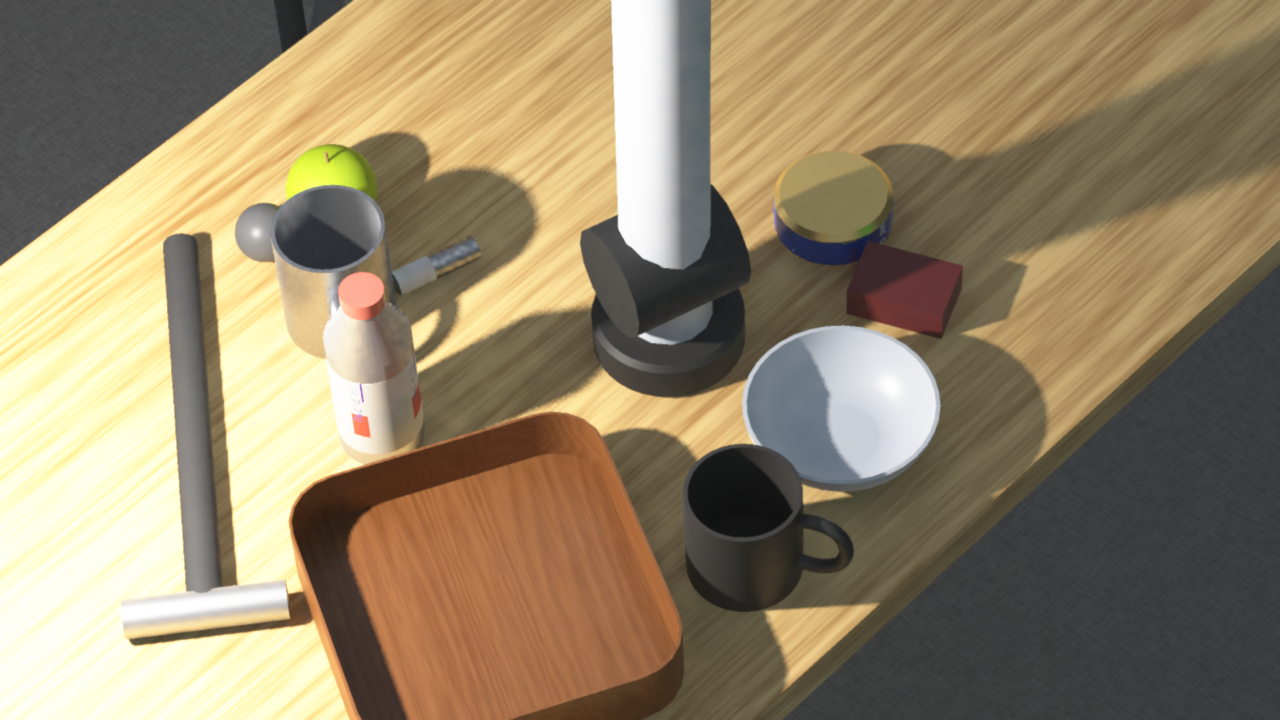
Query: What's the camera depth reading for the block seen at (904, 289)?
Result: approximately 9.0 ft
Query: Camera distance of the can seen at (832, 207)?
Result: approximately 9.1 ft
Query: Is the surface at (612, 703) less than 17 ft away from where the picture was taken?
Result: yep
